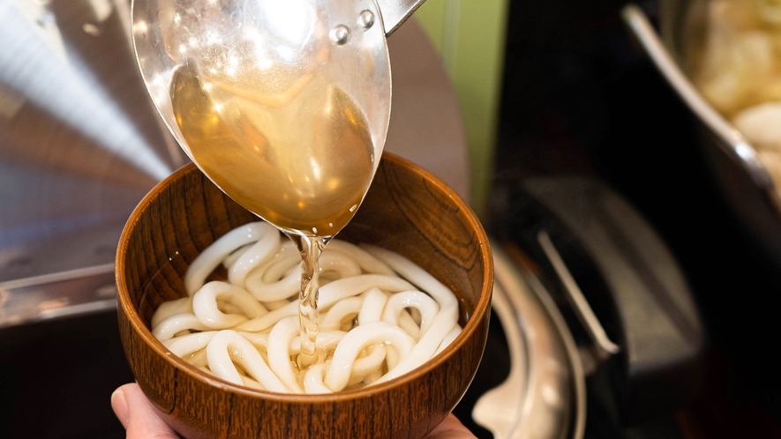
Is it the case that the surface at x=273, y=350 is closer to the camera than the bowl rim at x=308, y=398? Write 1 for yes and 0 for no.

0

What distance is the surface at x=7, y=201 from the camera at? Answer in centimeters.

47.0 cm.

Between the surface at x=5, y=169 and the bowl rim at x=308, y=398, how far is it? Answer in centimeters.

20.7 cm.

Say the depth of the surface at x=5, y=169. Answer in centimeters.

47.0 cm.

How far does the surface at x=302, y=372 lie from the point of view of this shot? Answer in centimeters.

40.1 cm.

